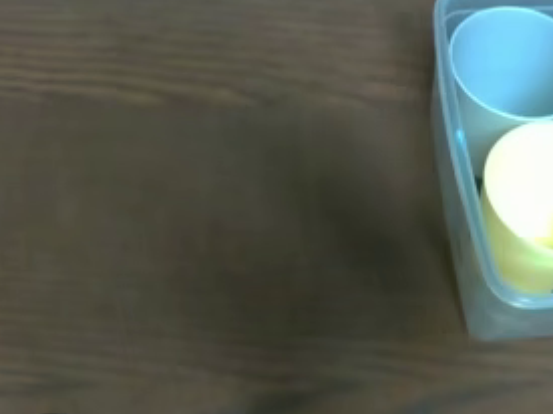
| depth order the point at x=471, y=260 vs the point at x=109, y=173 - farther | the point at x=109, y=173 |
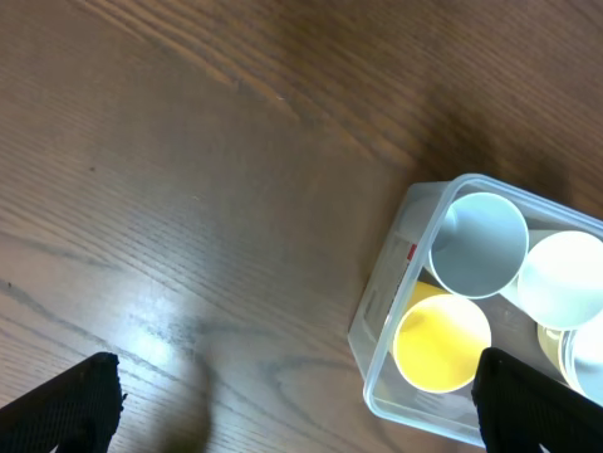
| depth order the point at x=490, y=276 vs the point at x=560, y=139 - farther | the point at x=560, y=139 |
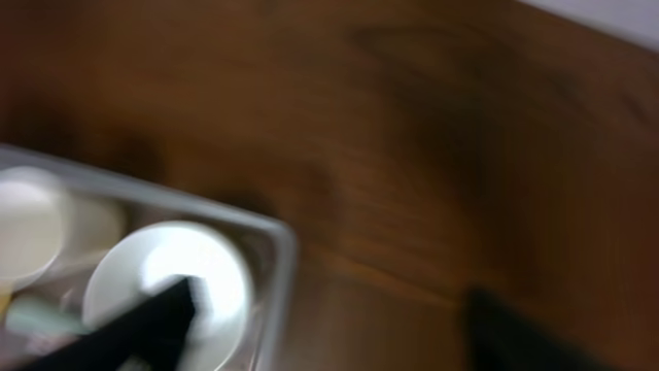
| depth order the point at x=457, y=327 vs the point at x=134, y=257 - farther | the point at x=457, y=327 |
